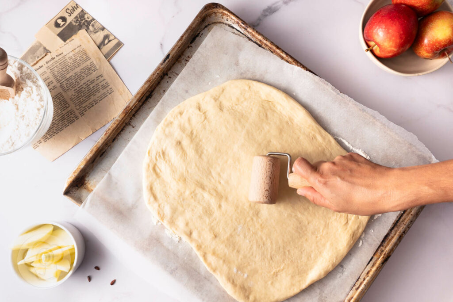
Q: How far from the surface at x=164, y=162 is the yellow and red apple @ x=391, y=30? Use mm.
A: 333 mm
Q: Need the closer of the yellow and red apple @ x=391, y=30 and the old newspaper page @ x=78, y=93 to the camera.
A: the yellow and red apple
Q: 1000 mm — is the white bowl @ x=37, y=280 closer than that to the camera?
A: yes
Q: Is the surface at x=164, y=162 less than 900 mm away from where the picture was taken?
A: yes
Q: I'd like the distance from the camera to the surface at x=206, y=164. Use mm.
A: 491 mm
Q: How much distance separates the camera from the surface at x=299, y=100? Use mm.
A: 503 mm
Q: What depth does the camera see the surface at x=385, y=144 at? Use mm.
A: 491 mm
